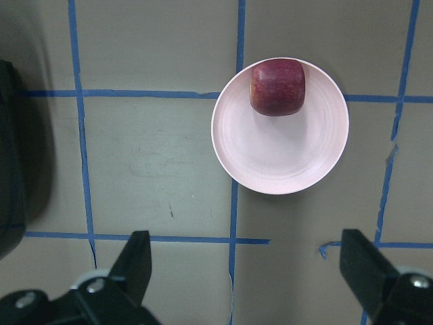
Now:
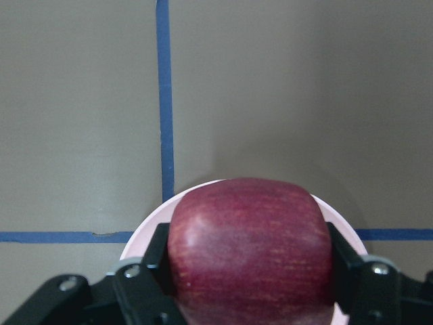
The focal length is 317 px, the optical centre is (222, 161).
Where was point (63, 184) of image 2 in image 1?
[182, 63]
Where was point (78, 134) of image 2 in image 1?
[191, 34]
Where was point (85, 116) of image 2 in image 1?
[196, 23]
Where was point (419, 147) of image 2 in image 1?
[380, 47]
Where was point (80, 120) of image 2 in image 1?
[193, 26]
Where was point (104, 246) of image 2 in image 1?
[202, 100]
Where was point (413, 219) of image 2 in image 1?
[374, 89]
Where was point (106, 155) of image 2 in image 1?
[207, 47]
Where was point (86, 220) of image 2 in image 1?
[193, 84]
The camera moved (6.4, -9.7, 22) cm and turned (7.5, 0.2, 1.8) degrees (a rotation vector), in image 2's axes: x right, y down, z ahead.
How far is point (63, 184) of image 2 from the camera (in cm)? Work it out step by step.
Match in image 1: (182, 63)
Lens distortion: small
With the camera's turn undone = (182, 63) rotated by (-7.5, -0.2, -1.8) degrees = (180, 108)
Shift in x = 180 - 63 = 117 px
Pixels from centre = 180 - 222 = -42 px
Depth = (focal length * move right - pixels from centre * move ahead) / shift = (317 * 6.4 - (-42) * 22) / 117 = (2028.8 - (-924)) / 117 = 2952.8 / 117 = 25.2 cm
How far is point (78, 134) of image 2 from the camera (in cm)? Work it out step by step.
Match in image 1: (191, 34)
Lens distortion: small
With the camera's turn undone = (191, 34) rotated by (-7.5, -0.2, -1.8) degrees = (188, 81)
Shift in x = 188 - 78 = 110 px
Pixels from centre = 188 - 222 = -34 px
Depth = (focal length * move right - pixels from centre * move ahead) / shift = (317 * 6.4 - (-34) * 22) / 110 = (2028.8 - (-748)) / 110 = 2776.8 / 110 = 25.2 cm
